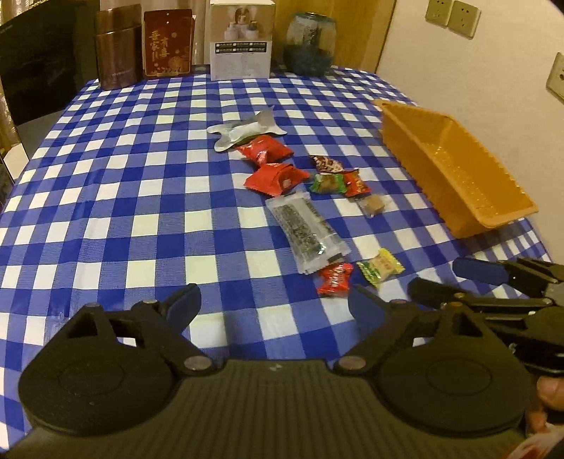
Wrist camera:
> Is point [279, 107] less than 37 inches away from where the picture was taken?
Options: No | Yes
Yes
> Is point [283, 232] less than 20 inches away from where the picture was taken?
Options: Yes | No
Yes
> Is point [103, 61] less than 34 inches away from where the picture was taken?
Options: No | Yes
Yes
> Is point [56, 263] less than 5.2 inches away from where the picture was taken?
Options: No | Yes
No
